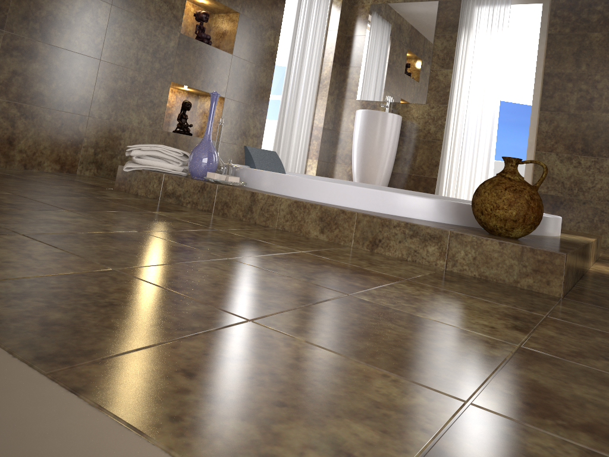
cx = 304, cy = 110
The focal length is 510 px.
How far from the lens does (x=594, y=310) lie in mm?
1333

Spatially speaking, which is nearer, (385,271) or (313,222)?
(385,271)

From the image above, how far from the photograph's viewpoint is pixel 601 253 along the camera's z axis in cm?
342

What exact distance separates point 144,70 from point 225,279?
2672 mm

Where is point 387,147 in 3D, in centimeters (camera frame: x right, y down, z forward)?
(79, 35, 491)

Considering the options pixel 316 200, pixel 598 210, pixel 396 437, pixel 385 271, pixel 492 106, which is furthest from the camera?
pixel 492 106

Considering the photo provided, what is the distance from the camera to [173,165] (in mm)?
2467

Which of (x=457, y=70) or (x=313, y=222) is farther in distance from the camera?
(x=457, y=70)

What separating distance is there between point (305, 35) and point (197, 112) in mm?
1374

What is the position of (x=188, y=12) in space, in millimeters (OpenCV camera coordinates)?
(-938, -786, 4147)

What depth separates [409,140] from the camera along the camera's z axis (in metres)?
5.15

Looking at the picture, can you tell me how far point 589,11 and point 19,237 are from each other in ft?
15.5

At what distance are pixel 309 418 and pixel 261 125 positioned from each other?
410cm

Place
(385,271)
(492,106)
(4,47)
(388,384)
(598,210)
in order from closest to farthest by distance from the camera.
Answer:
(388,384) < (385,271) < (4,47) < (598,210) < (492,106)

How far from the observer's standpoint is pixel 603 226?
415cm

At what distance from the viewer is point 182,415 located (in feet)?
1.57

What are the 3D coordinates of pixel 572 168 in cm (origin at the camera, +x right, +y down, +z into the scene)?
(226, 49, 434)

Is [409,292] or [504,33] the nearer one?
[409,292]

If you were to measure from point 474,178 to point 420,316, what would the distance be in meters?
3.96

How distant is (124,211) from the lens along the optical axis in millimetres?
1802

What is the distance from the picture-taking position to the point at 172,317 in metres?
0.75

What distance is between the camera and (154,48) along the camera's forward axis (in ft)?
11.6

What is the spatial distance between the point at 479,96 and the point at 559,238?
2.78 m
